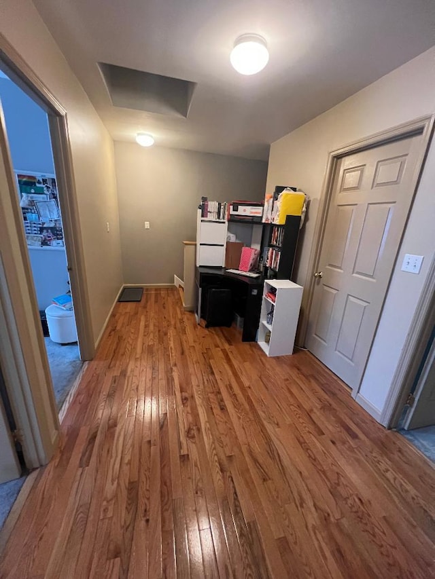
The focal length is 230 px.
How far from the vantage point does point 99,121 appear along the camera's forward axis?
2672mm

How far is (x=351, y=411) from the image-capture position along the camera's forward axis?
5.82 feet

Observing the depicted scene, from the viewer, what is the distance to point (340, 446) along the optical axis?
1.48 metres

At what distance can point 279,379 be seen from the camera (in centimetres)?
208

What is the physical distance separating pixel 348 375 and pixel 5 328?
2.42 meters

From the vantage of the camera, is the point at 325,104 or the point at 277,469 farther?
the point at 325,104

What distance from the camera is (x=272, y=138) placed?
114 inches

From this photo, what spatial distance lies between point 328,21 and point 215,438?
2493 mm

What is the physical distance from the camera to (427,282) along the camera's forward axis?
1.37m

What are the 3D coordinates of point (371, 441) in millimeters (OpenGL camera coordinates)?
(1040, -1028, -1529)

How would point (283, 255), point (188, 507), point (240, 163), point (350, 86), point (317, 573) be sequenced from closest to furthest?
point (317, 573) → point (188, 507) → point (350, 86) → point (283, 255) → point (240, 163)

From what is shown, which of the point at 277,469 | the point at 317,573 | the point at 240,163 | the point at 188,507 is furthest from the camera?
the point at 240,163

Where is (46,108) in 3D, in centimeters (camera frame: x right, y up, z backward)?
(-110, 117, -146)

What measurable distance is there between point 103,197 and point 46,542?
299 centimetres

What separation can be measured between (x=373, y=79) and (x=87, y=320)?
2.97 m

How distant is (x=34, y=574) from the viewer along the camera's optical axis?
2.85ft

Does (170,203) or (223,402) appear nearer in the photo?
(223,402)

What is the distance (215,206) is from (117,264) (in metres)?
1.89

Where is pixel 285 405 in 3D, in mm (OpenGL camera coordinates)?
(532, -915, -1782)

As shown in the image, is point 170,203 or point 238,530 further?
point 170,203

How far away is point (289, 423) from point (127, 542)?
112 centimetres

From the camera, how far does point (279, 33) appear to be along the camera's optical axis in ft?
4.29

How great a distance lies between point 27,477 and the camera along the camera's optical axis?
3.90ft
